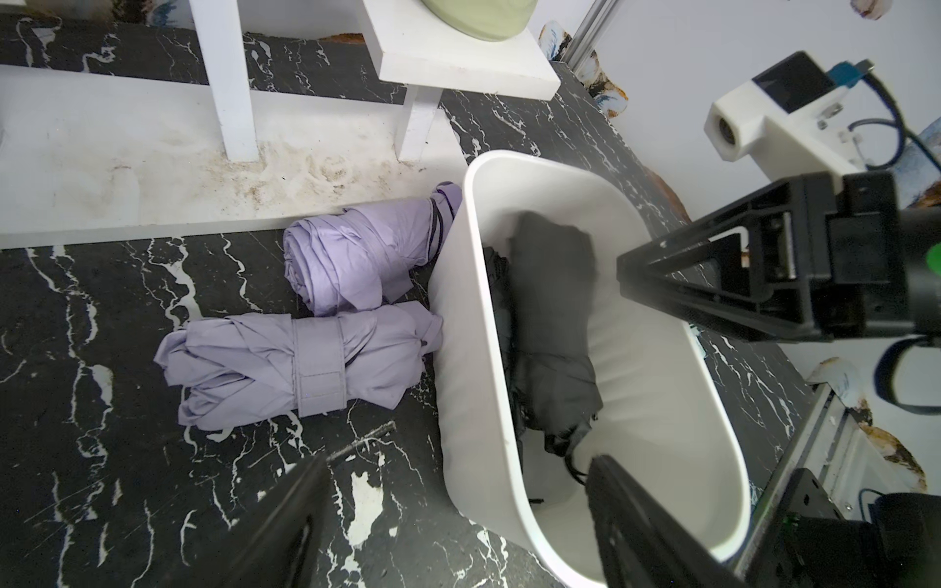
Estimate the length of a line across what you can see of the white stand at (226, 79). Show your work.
Physical span: about 2.6 cm
Edges: (209, 82), (247, 76)
Span in the image = sqrt((247 - 209)^2 + (82 - 76)^2) = 38 px
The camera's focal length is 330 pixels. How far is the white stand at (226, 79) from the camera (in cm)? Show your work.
Depth = focal length * physical span / span in the image = 330 * 2.6 / 38 = 22.6 cm
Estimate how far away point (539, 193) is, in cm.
27.2
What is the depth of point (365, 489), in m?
0.235
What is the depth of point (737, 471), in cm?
20.0
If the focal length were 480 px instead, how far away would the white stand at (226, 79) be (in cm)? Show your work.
Depth = focal length * physical span / span in the image = 480 * 2.6 / 38 = 32.8 cm
